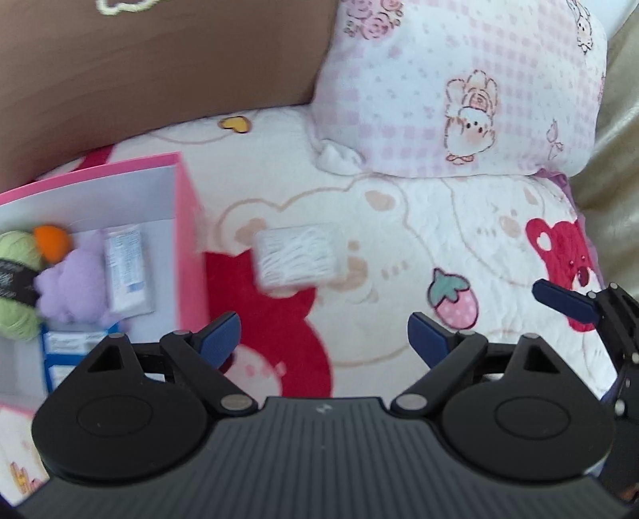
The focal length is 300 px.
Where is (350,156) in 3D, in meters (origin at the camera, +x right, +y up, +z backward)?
(0.034, 0.108, -0.341)

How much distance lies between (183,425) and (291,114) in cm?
39.3

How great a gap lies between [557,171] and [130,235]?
2.213ft

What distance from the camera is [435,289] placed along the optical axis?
0.33m

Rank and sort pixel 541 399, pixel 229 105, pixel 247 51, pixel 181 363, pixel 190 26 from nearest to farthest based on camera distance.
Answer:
1. pixel 541 399
2. pixel 181 363
3. pixel 190 26
4. pixel 247 51
5. pixel 229 105

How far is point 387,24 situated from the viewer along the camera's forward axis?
0.26m

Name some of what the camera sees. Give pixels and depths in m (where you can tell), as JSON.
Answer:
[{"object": "bedspread", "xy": [399, 256], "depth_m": 0.334}, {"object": "white packet", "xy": [126, 272], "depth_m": 0.249}, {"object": "beige curtain", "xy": [615, 160]}, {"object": "blue pack", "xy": [70, 345]}, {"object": "orange ball", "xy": [50, 240]}, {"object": "purple plush", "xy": [74, 290], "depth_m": 0.217}]

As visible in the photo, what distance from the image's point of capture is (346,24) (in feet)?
0.91

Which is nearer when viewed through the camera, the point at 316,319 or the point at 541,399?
the point at 541,399

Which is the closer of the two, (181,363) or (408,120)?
(181,363)

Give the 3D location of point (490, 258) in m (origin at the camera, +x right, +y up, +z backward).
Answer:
(0.224, -0.014, -0.354)

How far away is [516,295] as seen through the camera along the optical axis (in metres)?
0.34

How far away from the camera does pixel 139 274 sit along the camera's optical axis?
0.824 feet

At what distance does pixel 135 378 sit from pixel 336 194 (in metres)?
0.31

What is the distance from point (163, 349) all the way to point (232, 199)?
0.26 m

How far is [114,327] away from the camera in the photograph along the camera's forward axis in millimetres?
227

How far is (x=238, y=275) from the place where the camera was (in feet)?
0.97

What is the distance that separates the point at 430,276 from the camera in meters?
0.33
